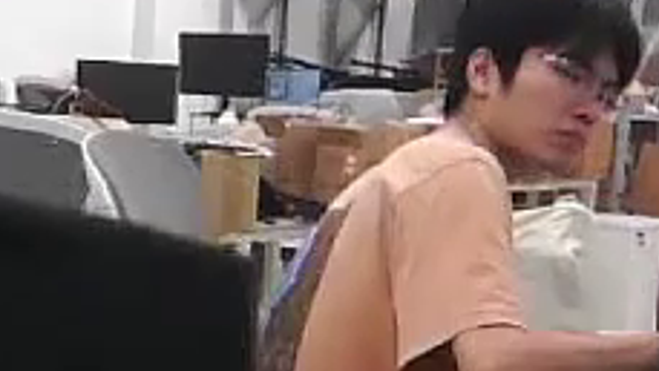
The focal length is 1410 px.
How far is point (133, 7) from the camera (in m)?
5.200
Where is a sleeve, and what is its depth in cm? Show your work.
Position in the image: (453, 225)
Edge pixels: (390, 269), (513, 257)
Apparent size = √((513 - 390)² + (269 - 257)²) = 124 px
Actual size ≈ 12.7 cm
Depth = focal length · actual size / apparent size = 1410 · 12.7 / 124 = 144.4 cm
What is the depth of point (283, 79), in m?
4.822
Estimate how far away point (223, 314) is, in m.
0.116
